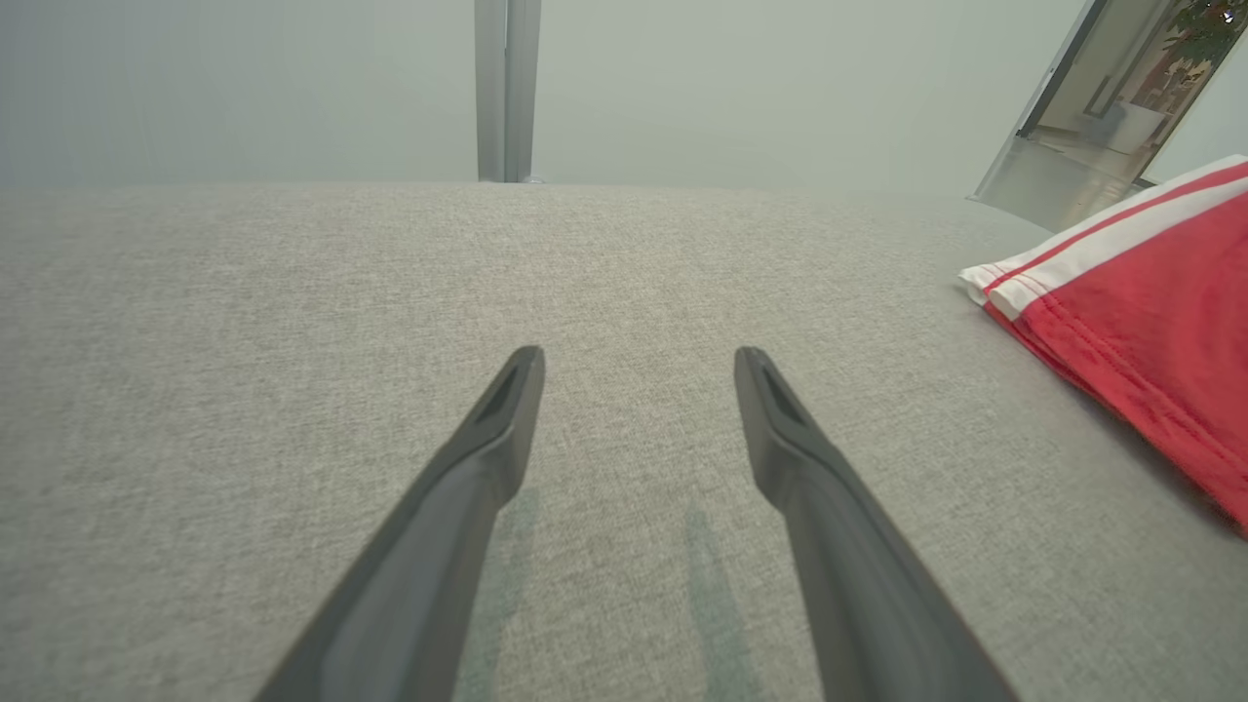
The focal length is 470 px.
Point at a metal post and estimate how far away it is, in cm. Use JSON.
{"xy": [516, 88], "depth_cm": 57.6}
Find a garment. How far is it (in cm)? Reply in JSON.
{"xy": [1141, 323], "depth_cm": 20.3}
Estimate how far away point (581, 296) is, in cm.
20.5
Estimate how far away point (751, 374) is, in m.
0.095
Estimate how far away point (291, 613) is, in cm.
9.8
